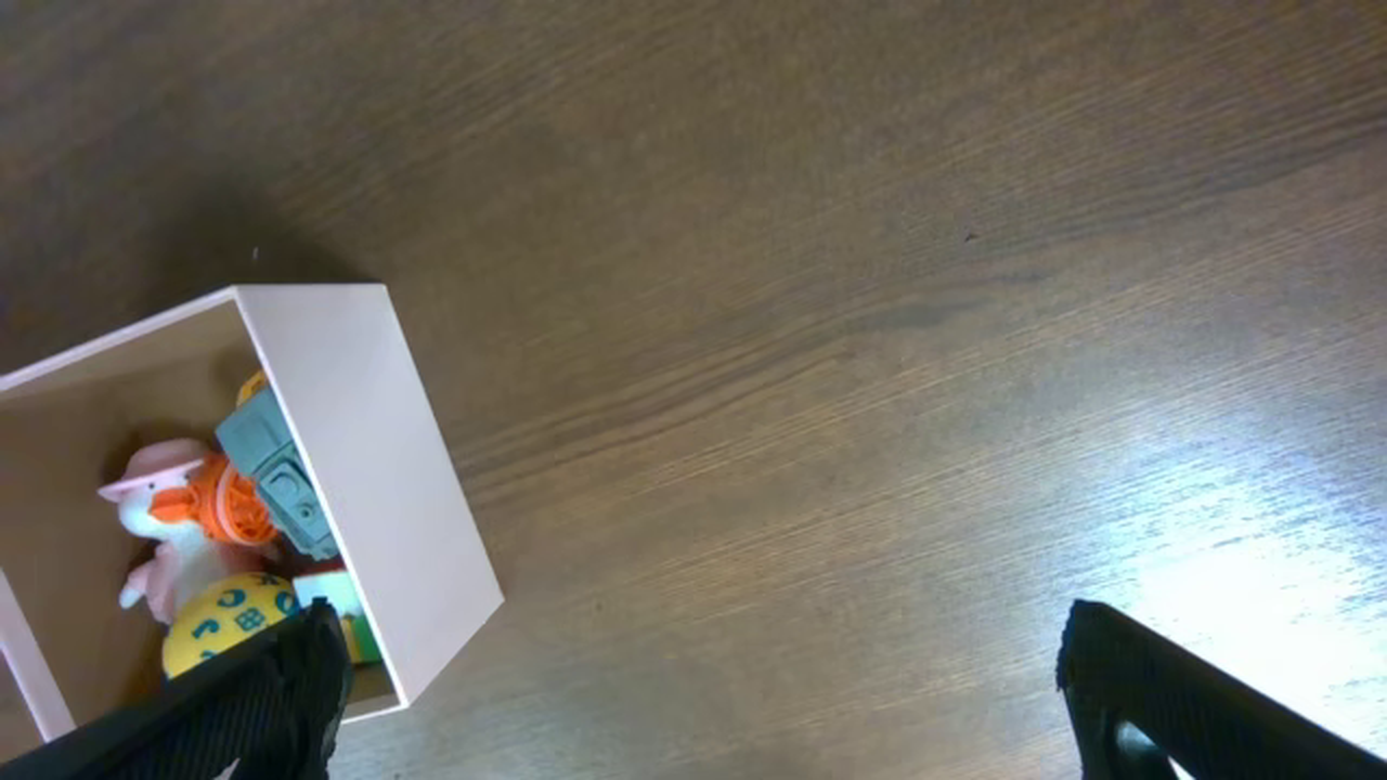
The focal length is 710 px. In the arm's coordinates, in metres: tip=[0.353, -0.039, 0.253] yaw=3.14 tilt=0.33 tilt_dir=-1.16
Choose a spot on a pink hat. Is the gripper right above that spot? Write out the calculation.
Pink hat: at (165, 458)
Going straight down, the gripper lands at: (762, 391)
Gap right in the picture ≈ -0.310 m
Gap up in the picture ≈ -0.036 m
Picture right, in the arm's axes = (cos(yaw), sin(yaw)) = (cos(3.14), sin(3.14)) = (-1.000, 0.002)
Picture up, in the arm's axes = (-sin(yaw), cos(yaw)) = (-0.002, -1.000)
Move = gap right * picture right + gap up * picture up = -0.310 * (-1.000, 0.002) + (-0.036) * (-0.002, -1.000) = (0.310, 0.035) m
Goal = tip + move = (0.353, -0.039) + (0.310, 0.035) = (0.663, -0.004) m
Distance to move = sqrt(0.310^2 + 0.035^2) = 0.312 m
Lined up (within 0.02 m)? 0.312 >= 0.02, so no
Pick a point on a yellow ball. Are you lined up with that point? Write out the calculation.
Yellow ball: at (248, 603)
Going straight down, the gripper lands at: (762, 391)
Gap right in the picture ≈ -0.242 m
Gap up in the picture ≈ -0.099 m
Picture right, in the arm's axes = (cos(yaw), sin(yaw)) = (cos(3.14), sin(3.14)) = (-1.000, 0.002)
Picture up, in the arm's axes = (-sin(yaw), cos(yaw)) = (-0.002, -1.000)
Move = gap right * picture right + gap up * picture up = -0.242 * (-1.000, 0.002) + (-0.099) * (-0.002, -1.000) = (0.242, 0.099) m
Goal = tip + move = (0.353, -0.039) + (0.242, 0.099) = (0.595, 0.060) m
Distance to move = sqrt(0.242^2 + 0.099^2) = 0.261 m
Lined up (within 0.02 m)? 0.261 >= 0.02, so no
